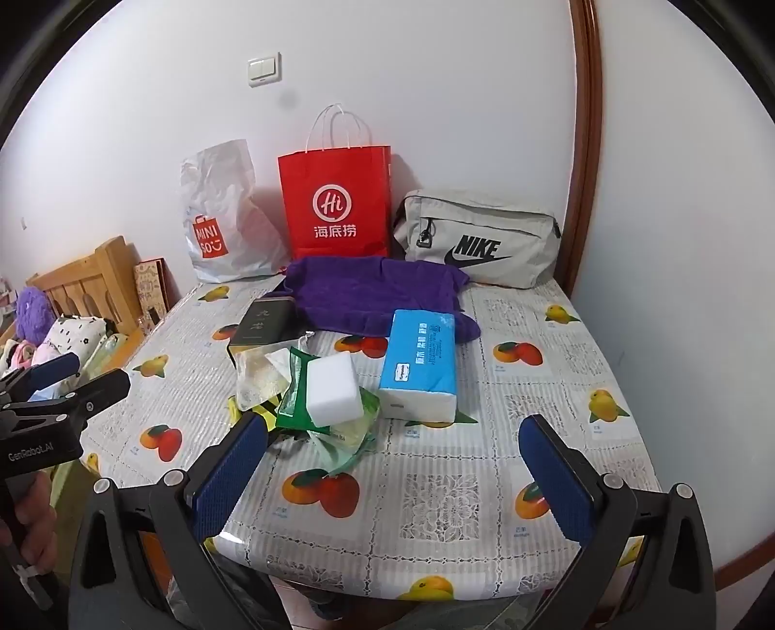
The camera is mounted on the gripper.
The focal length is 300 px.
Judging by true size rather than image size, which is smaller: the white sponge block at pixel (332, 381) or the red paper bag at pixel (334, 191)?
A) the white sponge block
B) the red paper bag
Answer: A) the white sponge block
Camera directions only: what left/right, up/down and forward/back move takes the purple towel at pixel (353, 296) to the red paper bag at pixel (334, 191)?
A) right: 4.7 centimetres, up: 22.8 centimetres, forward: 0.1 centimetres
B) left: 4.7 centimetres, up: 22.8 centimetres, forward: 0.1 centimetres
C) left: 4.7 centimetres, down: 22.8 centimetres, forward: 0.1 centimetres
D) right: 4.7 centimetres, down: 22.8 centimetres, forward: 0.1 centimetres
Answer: B) left: 4.7 centimetres, up: 22.8 centimetres, forward: 0.1 centimetres
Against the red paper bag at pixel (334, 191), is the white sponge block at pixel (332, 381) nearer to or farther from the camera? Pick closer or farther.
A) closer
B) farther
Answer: A) closer
